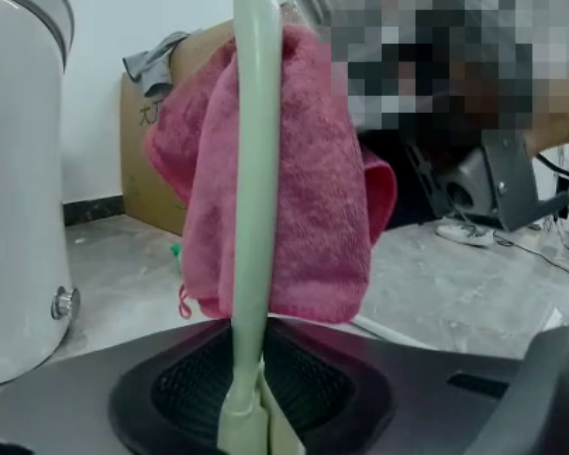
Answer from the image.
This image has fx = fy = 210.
- Which one is deeper in the image, the spot at pixel (107, 265) or the spot at pixel (279, 374)?
= spot at pixel (107, 265)
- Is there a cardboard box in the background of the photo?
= Yes, there is.
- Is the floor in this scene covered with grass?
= No, the floor is a smooth, hard grey surface.
- Looking at this photo, what's the depth of the spot at pixel (228, 27), in cm? Digits only.
= 39.9
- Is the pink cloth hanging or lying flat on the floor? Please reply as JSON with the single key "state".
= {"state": "hanging"}
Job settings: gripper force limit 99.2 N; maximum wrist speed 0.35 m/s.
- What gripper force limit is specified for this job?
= 99.2 N
